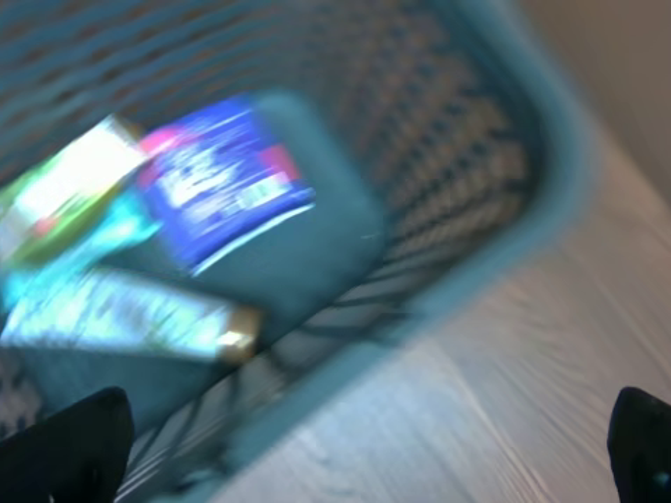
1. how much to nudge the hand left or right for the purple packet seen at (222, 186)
left by 12.5 cm
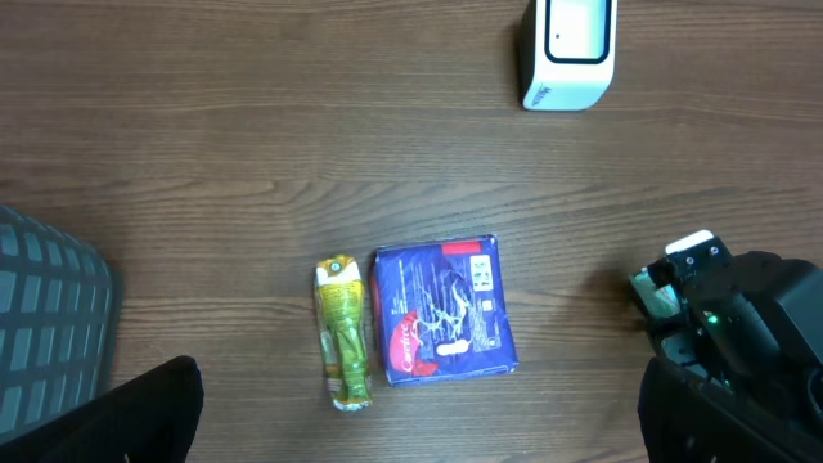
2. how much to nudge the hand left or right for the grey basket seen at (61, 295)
left by 26.7 cm
